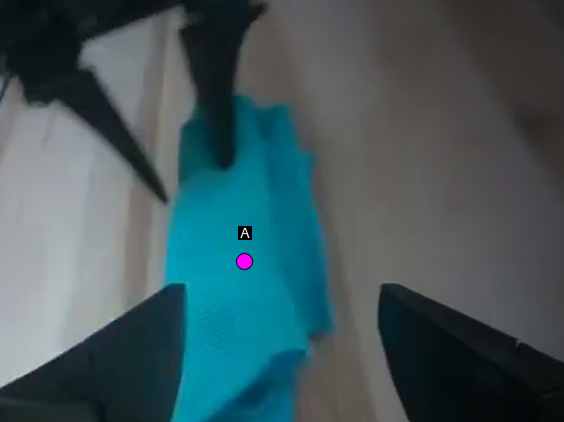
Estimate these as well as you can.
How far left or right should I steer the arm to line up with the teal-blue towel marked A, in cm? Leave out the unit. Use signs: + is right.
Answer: -0.8
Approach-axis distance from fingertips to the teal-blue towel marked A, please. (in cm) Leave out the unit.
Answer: 8.0
